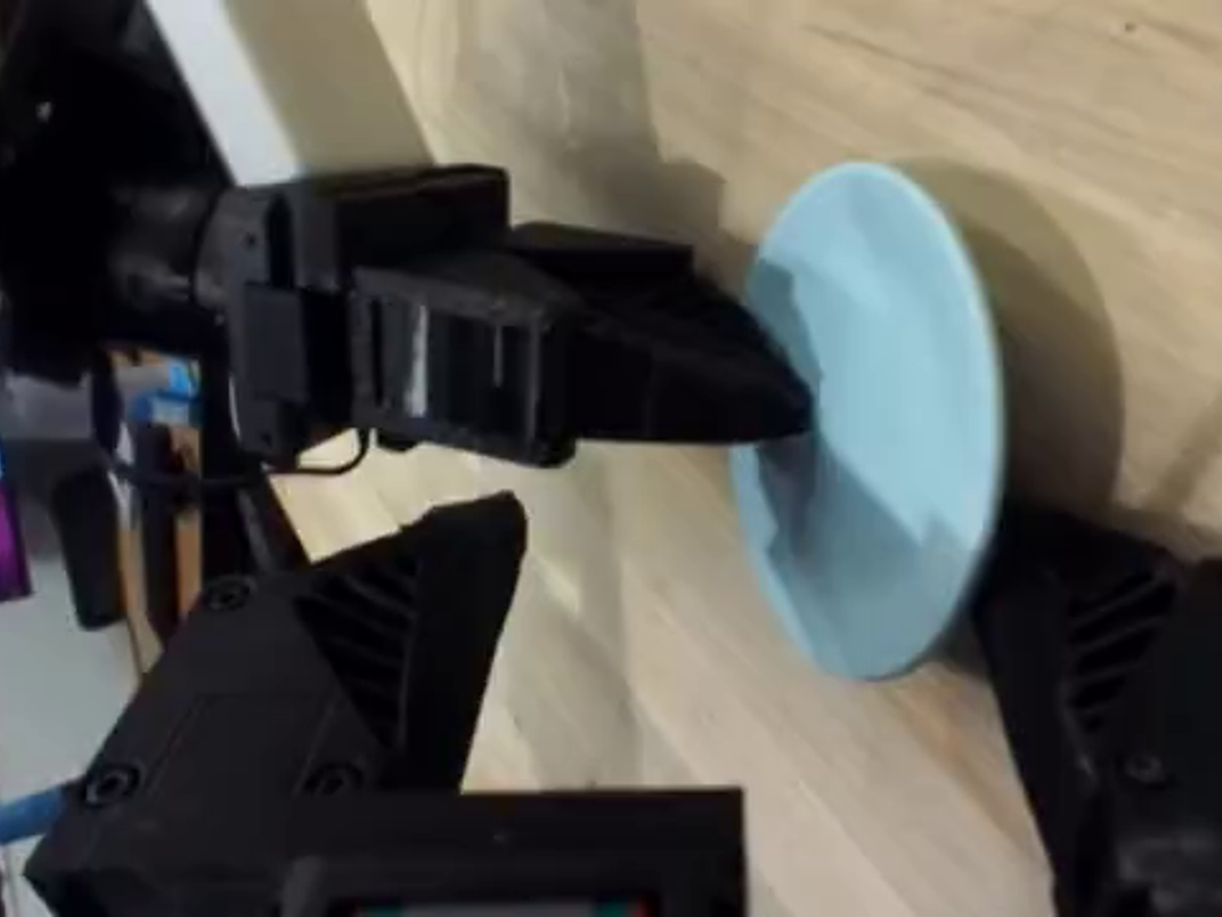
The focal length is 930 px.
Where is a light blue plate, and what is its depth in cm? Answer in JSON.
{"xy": [866, 497], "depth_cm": 20.8}
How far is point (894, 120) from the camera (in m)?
0.213
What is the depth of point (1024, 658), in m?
0.168
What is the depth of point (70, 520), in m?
2.158
